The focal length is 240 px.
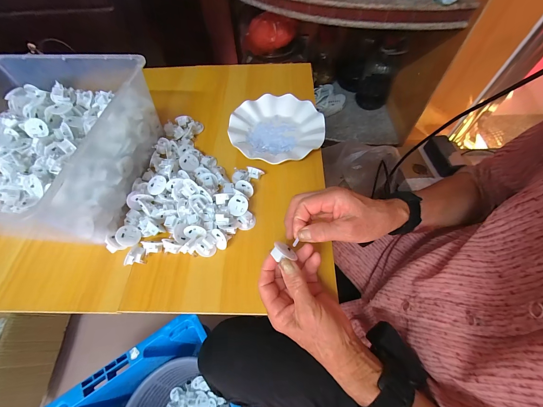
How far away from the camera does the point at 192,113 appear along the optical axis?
0.555 meters

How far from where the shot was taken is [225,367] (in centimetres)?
37.0

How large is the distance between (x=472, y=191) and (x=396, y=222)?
5.97 inches

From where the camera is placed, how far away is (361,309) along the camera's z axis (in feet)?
1.372

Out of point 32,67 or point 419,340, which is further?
point 32,67

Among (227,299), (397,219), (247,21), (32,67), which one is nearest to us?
(397,219)

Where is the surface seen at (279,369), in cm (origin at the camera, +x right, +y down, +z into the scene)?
(1.2, 25.5, 36.3)

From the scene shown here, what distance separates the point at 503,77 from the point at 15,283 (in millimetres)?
1342

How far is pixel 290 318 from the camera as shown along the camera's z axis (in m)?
0.263

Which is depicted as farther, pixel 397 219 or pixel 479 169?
pixel 479 169

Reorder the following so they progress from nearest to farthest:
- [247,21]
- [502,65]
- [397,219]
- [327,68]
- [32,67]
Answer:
[397,219] → [32,67] → [502,65] → [247,21] → [327,68]

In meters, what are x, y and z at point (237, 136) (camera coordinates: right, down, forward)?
(-0.066, -0.131, 0.460)

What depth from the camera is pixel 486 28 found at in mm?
678

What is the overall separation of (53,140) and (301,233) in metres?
0.413

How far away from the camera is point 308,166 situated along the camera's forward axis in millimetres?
431

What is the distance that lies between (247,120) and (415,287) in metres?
0.414

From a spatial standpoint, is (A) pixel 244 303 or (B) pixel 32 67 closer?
(A) pixel 244 303

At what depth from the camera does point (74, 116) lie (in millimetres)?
409

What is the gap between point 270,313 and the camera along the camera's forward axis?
0.273 metres

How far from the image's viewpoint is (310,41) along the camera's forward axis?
1.149m

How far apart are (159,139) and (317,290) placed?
385mm

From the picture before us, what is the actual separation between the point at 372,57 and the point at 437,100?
17.36 inches

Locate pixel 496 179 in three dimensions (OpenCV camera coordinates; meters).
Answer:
(0.293, -0.031, 0.308)
